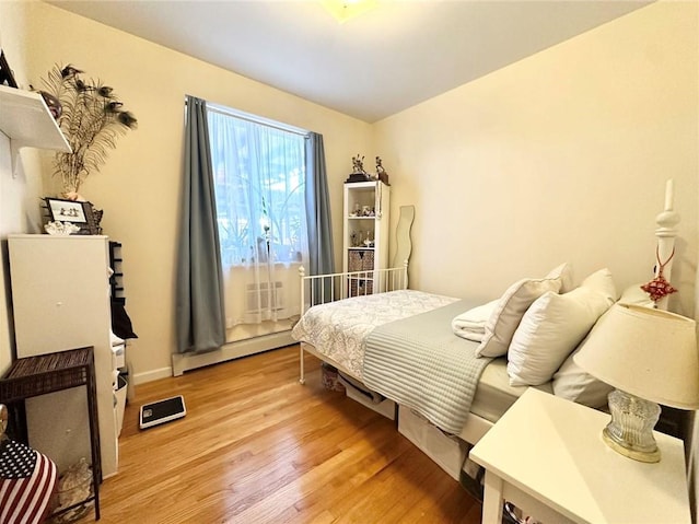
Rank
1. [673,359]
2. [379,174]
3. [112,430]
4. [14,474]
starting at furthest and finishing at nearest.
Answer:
[379,174] → [112,430] → [14,474] → [673,359]

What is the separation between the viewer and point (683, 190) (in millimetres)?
1668

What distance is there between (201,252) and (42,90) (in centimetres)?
140

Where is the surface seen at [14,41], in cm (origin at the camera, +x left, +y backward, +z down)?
(181, -148, -119)

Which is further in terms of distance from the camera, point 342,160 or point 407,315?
point 342,160

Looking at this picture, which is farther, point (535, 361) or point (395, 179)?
point (395, 179)

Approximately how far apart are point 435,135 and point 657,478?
2932mm

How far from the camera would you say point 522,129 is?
2.31 metres

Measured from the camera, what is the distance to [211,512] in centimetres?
121

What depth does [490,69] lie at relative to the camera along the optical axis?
2.42 m

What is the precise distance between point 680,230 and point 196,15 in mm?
3400

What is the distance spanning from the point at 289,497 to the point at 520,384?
1159 mm

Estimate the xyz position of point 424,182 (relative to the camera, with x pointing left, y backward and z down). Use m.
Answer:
(-0.84, -3.05, -0.89)

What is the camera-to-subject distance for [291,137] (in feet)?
9.84

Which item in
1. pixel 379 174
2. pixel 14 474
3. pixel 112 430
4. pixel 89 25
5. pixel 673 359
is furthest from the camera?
pixel 379 174

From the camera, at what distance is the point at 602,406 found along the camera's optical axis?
1028 mm

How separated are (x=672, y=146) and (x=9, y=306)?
361 centimetres

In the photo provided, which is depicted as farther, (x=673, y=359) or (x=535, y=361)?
(x=535, y=361)

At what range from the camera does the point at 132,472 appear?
142cm

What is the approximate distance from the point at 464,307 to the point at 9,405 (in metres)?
2.62

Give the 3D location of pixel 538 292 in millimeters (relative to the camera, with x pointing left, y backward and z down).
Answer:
(-844, -1228, 137)

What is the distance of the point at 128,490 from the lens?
1.31m

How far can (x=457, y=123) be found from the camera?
2731 millimetres
